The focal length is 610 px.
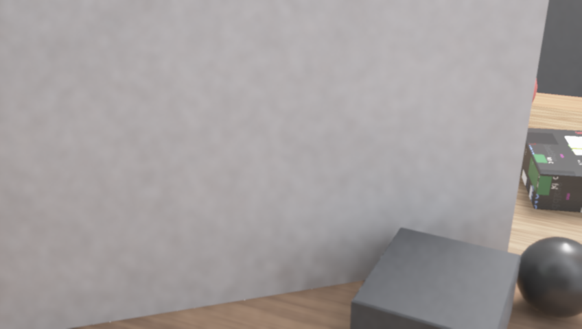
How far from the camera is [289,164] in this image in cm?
29.4

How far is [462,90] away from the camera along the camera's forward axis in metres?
0.301

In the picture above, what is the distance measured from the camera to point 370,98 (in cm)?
29.0

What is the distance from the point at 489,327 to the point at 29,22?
0.220 metres

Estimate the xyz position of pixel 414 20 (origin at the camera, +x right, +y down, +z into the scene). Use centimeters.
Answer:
(5.7, -6.7, 28.0)

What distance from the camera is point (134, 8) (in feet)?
0.811

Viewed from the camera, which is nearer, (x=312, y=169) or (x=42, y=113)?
(x=42, y=113)

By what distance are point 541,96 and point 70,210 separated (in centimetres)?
50.7

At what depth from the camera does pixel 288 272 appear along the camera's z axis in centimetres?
32.0

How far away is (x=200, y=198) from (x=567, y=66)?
724mm

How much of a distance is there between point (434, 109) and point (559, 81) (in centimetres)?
64.7

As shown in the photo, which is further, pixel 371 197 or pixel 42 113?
pixel 371 197

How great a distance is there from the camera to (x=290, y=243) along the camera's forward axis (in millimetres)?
313

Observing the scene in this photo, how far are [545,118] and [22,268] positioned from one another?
0.466 meters

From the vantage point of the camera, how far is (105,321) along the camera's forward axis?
0.304 meters

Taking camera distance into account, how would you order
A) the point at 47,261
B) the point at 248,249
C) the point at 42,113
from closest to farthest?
the point at 42,113 → the point at 47,261 → the point at 248,249

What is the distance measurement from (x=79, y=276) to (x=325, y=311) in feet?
0.403

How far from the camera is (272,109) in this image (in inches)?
11.03

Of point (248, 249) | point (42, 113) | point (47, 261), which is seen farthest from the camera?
point (248, 249)

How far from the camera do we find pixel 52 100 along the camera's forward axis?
10.00 inches

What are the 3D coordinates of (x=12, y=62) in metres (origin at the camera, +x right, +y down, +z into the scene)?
(-0.112, -0.041, 0.244)

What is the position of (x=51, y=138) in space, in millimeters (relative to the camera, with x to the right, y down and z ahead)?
(-103, -11, 260)
